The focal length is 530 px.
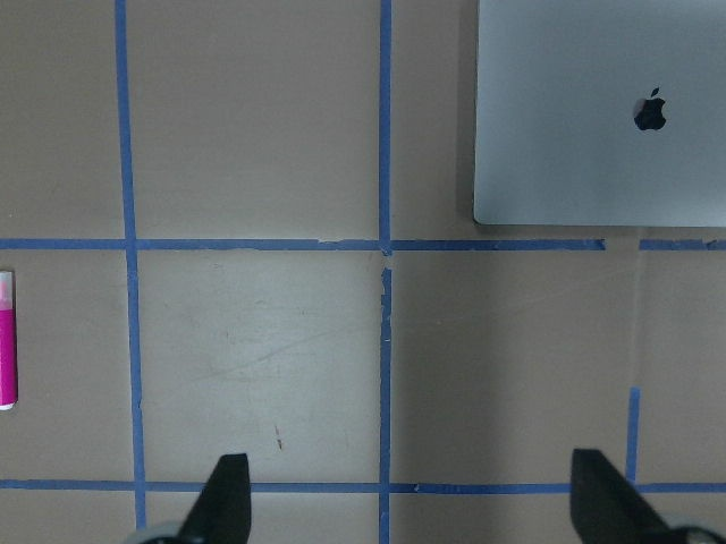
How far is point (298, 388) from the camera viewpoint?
51.0 centimetres

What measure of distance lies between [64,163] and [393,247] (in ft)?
1.039

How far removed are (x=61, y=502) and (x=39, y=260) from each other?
9.60 inches

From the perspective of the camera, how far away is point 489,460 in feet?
1.693

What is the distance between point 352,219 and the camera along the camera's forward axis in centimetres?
49.3

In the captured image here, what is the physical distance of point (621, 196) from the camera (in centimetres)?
48.1

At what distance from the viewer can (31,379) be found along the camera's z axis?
511mm

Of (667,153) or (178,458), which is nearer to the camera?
(667,153)

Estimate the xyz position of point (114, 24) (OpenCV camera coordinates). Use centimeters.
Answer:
(-22.8, -22.7, 47.5)

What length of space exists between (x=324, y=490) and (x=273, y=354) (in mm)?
146

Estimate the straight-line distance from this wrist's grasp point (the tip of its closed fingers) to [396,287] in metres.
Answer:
0.342

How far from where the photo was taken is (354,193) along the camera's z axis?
1.608 feet

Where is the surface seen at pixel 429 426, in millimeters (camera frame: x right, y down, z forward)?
(62, 149, 513)

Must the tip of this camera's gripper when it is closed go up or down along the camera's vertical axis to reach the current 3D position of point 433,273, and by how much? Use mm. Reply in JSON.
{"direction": "up", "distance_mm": 58}

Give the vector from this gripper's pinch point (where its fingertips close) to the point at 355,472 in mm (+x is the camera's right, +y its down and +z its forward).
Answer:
(-23, 138, 358)

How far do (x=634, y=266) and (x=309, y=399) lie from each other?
33.4 cm

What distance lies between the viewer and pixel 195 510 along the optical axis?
0.379ft

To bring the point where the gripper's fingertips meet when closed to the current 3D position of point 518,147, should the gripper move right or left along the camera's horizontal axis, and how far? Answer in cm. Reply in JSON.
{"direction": "right", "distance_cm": 12.6}

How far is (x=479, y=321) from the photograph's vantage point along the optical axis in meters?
0.502

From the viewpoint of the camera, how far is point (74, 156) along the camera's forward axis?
1.603 ft

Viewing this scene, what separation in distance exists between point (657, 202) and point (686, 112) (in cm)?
8.3

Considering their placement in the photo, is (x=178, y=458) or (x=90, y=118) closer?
(x=90, y=118)

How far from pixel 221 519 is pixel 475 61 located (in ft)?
1.492

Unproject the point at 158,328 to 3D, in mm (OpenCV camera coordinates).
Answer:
(-200, 52, 506)
